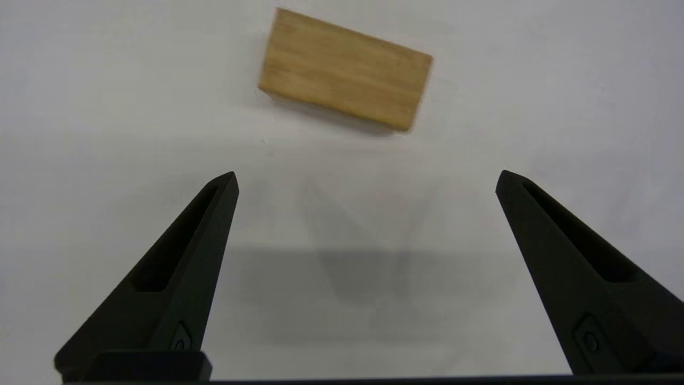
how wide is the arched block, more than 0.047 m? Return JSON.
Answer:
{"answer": false}
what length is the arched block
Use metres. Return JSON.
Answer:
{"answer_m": 0.059}
